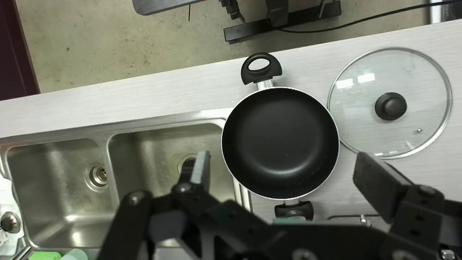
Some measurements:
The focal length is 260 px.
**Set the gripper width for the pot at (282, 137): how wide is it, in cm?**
Close to 26.2 cm.

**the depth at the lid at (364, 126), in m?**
Around 0.620 m.

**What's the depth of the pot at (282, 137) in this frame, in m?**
Looks like 0.668 m.

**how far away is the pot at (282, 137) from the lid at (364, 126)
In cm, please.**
Close to 19.1 cm.

